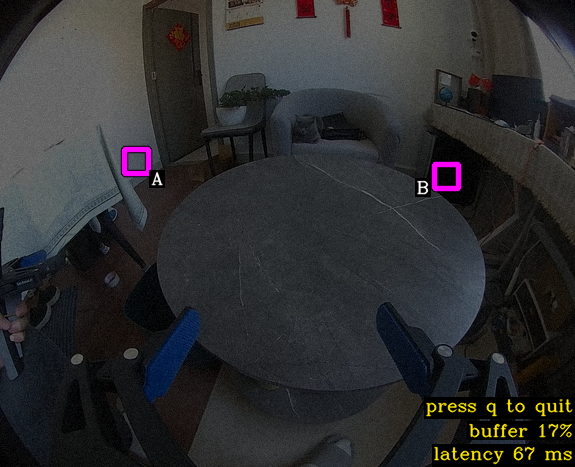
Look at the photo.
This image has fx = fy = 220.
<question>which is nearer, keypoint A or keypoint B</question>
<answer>keypoint B</answer>
